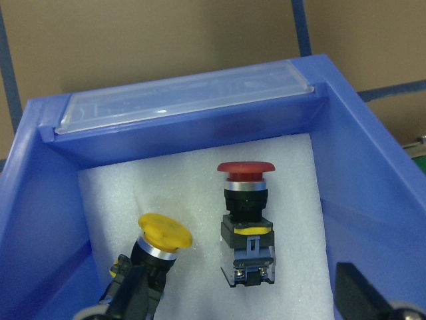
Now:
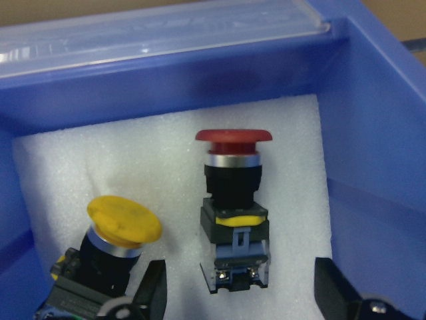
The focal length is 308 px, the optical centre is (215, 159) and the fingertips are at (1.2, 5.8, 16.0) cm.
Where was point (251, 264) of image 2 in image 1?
[261, 264]
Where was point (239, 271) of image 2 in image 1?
[252, 270]
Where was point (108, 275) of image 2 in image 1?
[153, 273]
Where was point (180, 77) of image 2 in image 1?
[205, 126]
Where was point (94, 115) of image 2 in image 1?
[140, 153]
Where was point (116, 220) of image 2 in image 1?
[160, 230]
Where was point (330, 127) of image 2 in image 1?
[320, 159]
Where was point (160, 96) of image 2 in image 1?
[189, 139]
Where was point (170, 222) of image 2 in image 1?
[197, 234]
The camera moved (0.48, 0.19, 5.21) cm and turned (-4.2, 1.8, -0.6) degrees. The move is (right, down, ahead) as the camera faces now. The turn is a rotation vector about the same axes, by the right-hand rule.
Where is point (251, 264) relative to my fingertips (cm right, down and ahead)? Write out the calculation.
Same point in image 1: (261, 264)
Lens distortion: small
With the camera's turn undone = (261, 264) rotated by (4.2, -1.8, 0.6) degrees = (249, 239)
Shift in y = 239 − 264 = -25 px
Pixels from centre = 239 − 159 = 80 px
Depth = (focal length × move down − pixels from centre × move ahead) ÷ shift = (308 × 0.19 − 80 × 5.21) ÷ (-25) = (58.52 − 416.8) ÷ (-25) = -358.28 ÷ (-25) = 14.3 cm
Right of the camera = (x − centre x) × depth ÷ focal length = (251 − 215) × 14.3 ÷ 308 = 1.7 cm
Down from the camera = (y − centre y) × depth ÷ focal length = (264 − 159) × 14.3 ÷ 308 = 4.9 cm
Offset = (right, down, depth) − fingertips = (1.7, 4.9, 14.3) − (1.2, 5.8, 16.0) = (0.5, -0.9, -1.7) cm
Between the fingers? maybe
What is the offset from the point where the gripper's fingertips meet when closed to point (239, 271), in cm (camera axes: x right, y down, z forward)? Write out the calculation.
Same point in image 1: (252, 270)
Lens distortion: small
With the camera's turn undone = (252, 270) rotated by (4.2, -1.8, 0.6) degrees = (240, 245)
Shift in y = 245 − 271 = -26 px
Pixels from centre = 245 − 159 = 86 px
Depth = (focal length × move down − pixels from centre × move ahead) ÷ shift = (308 × 0.19 − 86 × 5.21) ÷ (-26) = (58.52 − 448.06) ÷ (-26) = -389.54 ÷ (-26) = 15.0 cm
Right of the camera = (x − centre x) × depth ÷ focal length = (239 − 215) × 15.0 ÷ 308 = 1.2 cm
Down from the camera = (y − centre y) × depth ÷ focal length = (271 − 159) × 15.0 ÷ 308 = 5.5 cm
Offset = (right, down, depth) − fingertips = (1.2, 5.5, 15.0) − (1.2, 5.8, 16.0) = (0.0, -0.3, -1.0) cm
Between the fingers? yes
